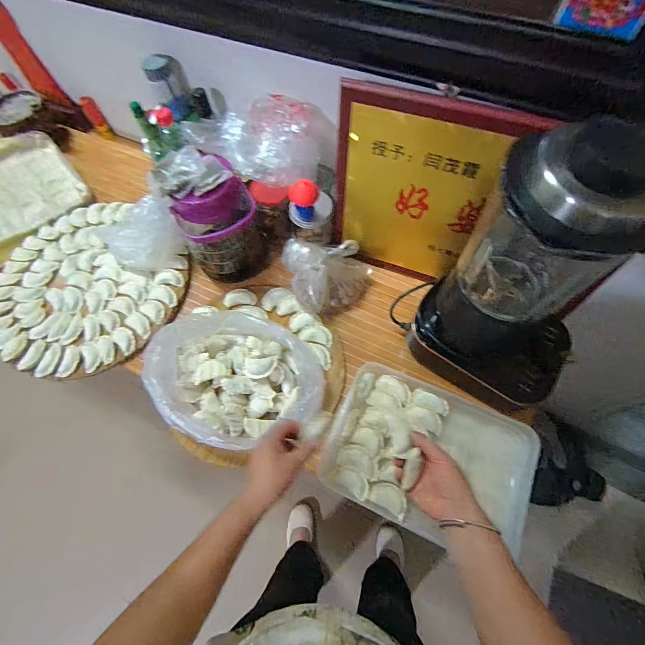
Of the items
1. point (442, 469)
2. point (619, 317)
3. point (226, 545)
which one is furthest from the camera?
point (619, 317)

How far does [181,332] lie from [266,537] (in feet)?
2.699

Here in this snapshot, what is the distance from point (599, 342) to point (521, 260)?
0.794m

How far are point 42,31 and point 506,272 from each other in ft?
3.960

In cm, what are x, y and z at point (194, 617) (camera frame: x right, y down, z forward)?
(-12.9, 29.7, 34.2)

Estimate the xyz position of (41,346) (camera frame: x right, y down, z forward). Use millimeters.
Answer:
(-587, 51, 710)

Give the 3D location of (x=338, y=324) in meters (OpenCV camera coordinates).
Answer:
(0.032, 0.003, 0.702)

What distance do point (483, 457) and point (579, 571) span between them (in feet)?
2.884

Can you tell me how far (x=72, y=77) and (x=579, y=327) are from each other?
1.629m

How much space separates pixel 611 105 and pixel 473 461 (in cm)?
52.7

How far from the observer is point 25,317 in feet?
2.449

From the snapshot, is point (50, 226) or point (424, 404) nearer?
point (424, 404)

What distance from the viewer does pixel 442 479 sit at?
1.425ft

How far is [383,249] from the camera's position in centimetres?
75.0

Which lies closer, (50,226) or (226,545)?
(226,545)

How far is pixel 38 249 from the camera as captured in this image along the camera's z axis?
82.3 centimetres

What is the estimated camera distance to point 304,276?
2.118ft

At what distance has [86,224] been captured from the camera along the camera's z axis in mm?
858

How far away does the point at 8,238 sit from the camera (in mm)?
854

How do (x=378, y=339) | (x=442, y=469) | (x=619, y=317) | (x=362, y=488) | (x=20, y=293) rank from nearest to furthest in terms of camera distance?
(x=442, y=469) < (x=362, y=488) < (x=378, y=339) < (x=20, y=293) < (x=619, y=317)

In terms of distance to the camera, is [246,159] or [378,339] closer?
[246,159]

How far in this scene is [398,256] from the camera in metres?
0.749

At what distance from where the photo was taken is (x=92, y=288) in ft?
2.494
